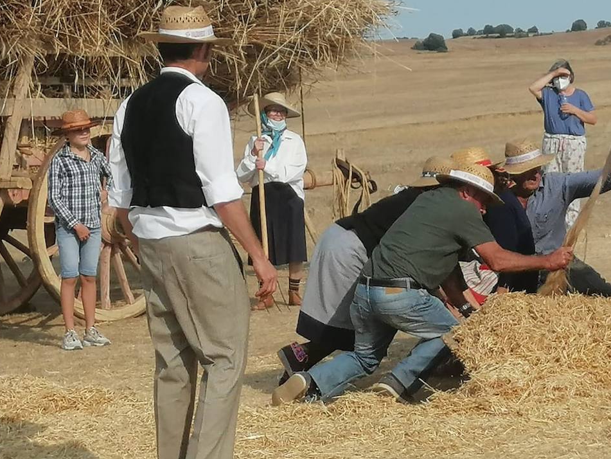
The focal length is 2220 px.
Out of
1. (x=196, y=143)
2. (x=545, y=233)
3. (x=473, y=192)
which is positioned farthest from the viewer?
(x=545, y=233)

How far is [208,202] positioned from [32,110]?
8510mm

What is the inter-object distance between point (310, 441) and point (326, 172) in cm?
1005

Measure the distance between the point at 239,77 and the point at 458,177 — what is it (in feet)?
22.8

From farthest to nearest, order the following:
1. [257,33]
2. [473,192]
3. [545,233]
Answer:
[257,33]
[545,233]
[473,192]

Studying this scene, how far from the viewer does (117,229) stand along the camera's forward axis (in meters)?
17.9

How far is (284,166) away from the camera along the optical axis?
756 inches

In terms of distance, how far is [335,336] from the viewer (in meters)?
12.6

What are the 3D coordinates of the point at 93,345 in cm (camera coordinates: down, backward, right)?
(87, -1665, -159)

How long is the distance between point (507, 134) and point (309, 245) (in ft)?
61.1

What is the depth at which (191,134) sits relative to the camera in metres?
8.31

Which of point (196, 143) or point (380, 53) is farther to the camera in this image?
point (380, 53)

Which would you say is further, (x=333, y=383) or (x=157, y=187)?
(x=333, y=383)

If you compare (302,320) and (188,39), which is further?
(302,320)

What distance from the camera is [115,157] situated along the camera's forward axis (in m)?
8.95

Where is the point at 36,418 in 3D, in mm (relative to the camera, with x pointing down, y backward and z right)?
(1047, -12285, -1485)

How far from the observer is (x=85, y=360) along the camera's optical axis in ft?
51.5

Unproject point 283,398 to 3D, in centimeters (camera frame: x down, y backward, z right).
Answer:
(92, -1212, -12)

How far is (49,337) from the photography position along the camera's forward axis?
1781cm

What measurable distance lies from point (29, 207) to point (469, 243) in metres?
5.84

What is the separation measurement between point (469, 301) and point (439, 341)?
2.95 feet

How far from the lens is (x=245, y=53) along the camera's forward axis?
1813 centimetres

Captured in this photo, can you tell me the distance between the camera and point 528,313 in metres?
11.9
